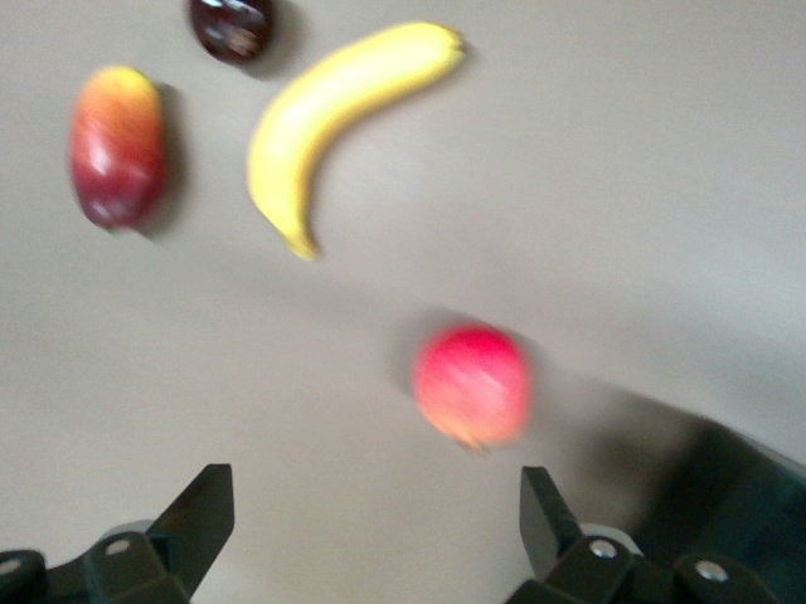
What would the camera-frame (x right, y down, z forward) coordinates of the banana be, in mm, if you shifted the origin to the gripper's fingertips?
=> (-15, -217, 158)
